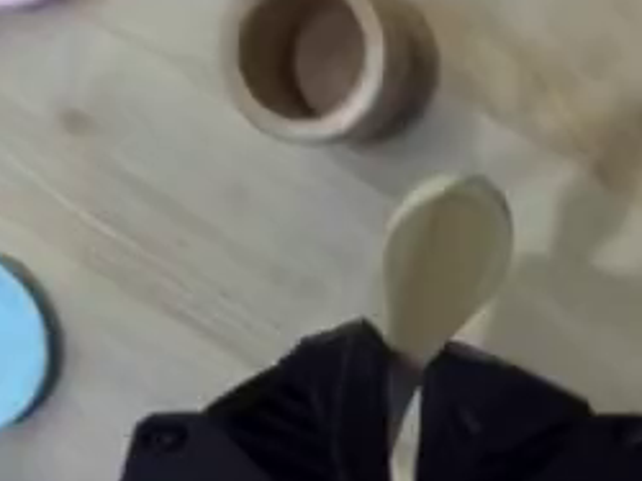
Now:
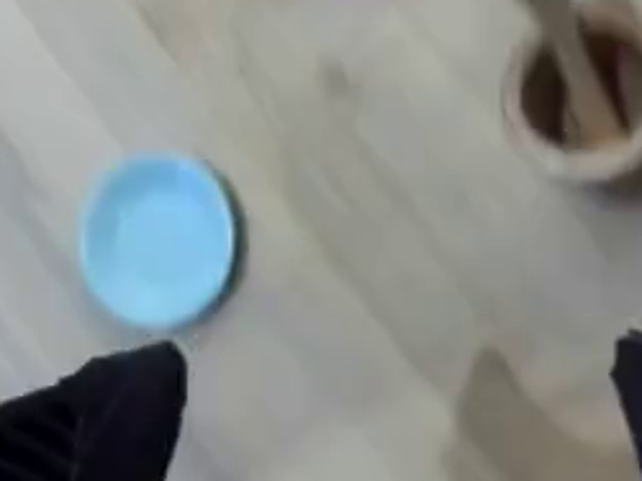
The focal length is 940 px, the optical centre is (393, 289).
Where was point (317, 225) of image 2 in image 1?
[111, 267]
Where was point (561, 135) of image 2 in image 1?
[303, 100]
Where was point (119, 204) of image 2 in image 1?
out of view
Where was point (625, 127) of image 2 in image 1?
[356, 71]
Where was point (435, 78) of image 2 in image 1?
[167, 85]
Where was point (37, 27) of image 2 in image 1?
out of view
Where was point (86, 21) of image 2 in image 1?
out of view
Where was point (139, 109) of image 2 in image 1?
out of view
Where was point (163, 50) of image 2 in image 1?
out of view
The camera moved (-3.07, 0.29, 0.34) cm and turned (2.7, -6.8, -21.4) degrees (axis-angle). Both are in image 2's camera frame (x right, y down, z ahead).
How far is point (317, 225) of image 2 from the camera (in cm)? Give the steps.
In image 1: (111, 267)
Lens distortion: small
Corrected for the turn = (111, 267) rotated by (-2.7, 6.8, 21.4) degrees = (245, 232)
Disparity in x = 245 - 317 = -72 px
Pixels from centre = 245 - 393 = -148 px
Depth = (focal length · move right - pixels from centre · move ahead) / disparity = (940 · (-3.07) - (-148) · 0.34) / (-72) = (-2885.8 - (-50.32)) / (-72) = -2835.48 / (-72) = 39.4 cm
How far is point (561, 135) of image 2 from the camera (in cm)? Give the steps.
In image 1: (303, 100)
Lens distortion: small
Corrected for the turn = (303, 100) rotated by (-2.7, 6.8, 21.4) degrees = (479, 146)
Disparity in x = 479 - 561 = -82 px
Pixels from centre = 479 - 393 = 86 px
Depth = (focal length · move right - pixels from centre · move ahead) / disparity = (940 · (-3.07) - 86 · 0.34) / (-82) = (-2885.8 - 29.24) / (-82) = -2915.04 / (-82) = 35.5 cm
